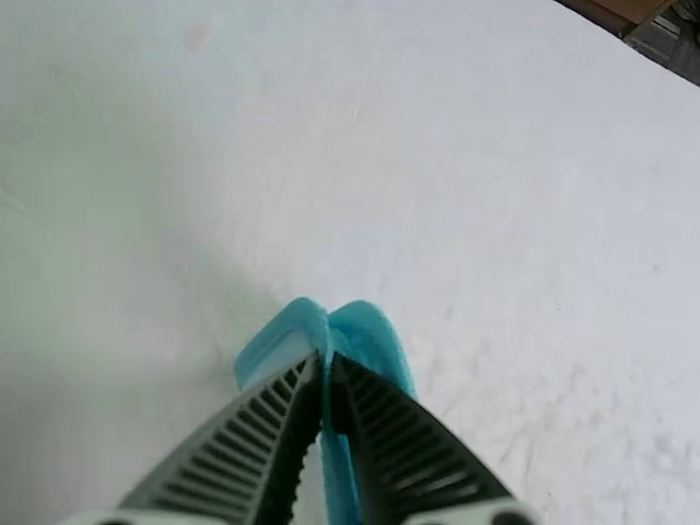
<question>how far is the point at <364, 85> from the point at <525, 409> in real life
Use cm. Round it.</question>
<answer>23 centimeters.</answer>
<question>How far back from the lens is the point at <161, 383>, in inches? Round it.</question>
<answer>11 inches.</answer>
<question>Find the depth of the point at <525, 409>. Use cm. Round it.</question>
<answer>32 centimeters.</answer>
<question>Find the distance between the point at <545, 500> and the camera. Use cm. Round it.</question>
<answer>31 centimeters.</answer>
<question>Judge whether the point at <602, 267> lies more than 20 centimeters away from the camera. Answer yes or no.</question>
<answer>Yes.</answer>
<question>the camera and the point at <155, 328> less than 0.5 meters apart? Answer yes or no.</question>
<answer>Yes.</answer>
